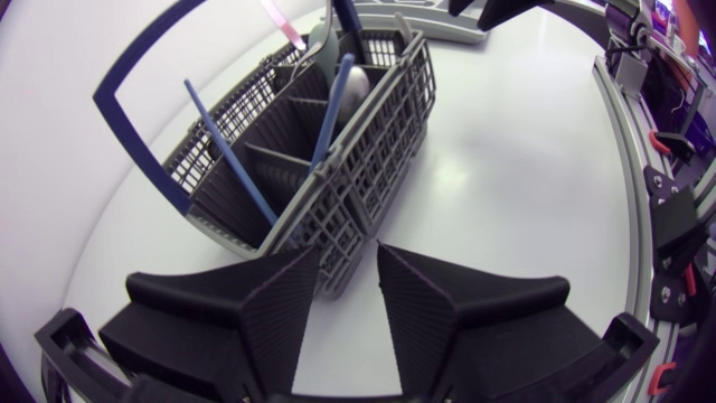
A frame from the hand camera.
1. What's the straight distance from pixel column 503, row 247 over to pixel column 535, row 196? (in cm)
6.5 cm
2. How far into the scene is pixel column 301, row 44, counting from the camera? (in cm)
24.8 cm
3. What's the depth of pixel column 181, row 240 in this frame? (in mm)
277 mm
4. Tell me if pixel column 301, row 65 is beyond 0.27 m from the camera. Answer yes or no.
no
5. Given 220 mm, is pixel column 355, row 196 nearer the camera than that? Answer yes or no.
yes
